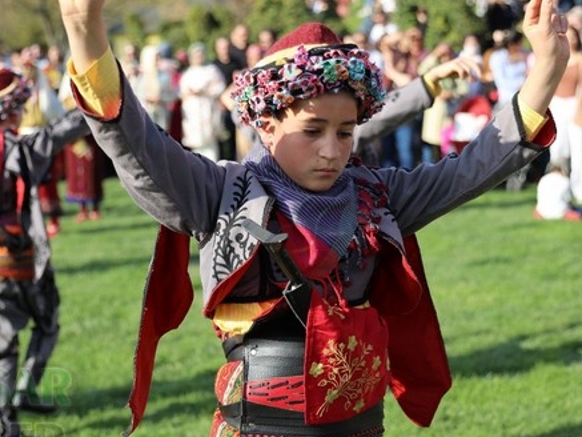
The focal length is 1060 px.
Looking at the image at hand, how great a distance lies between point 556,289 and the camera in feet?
27.2

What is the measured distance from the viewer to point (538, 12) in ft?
9.21

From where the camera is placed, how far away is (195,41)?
25.2 meters

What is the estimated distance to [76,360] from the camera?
711 cm

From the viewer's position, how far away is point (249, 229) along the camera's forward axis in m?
2.66

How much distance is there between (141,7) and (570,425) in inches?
2263

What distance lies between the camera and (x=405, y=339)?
327 centimetres

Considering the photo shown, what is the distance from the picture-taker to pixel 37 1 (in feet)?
144

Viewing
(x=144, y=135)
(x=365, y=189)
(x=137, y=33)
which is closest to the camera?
(x=144, y=135)

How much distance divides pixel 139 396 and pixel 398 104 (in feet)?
6.81

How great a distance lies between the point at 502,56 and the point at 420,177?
10.8 m

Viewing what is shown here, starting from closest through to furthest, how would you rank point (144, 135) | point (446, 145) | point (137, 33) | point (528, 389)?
point (144, 135)
point (528, 389)
point (446, 145)
point (137, 33)

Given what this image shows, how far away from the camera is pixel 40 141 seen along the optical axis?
221 inches

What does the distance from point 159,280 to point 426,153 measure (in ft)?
39.6

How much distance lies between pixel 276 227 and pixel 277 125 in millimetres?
287

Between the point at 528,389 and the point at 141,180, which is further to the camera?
the point at 528,389

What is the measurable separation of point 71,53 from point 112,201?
13.2m

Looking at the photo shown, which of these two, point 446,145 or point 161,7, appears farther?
point 161,7

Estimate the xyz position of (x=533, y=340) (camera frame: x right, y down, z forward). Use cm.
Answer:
(161, 81, 699)

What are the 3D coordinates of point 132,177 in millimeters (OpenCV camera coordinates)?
(-386, -99, 2582)

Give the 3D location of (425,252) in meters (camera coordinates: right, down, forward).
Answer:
(1.32, 0.33, 10.33)

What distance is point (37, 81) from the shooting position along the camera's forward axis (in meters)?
13.3
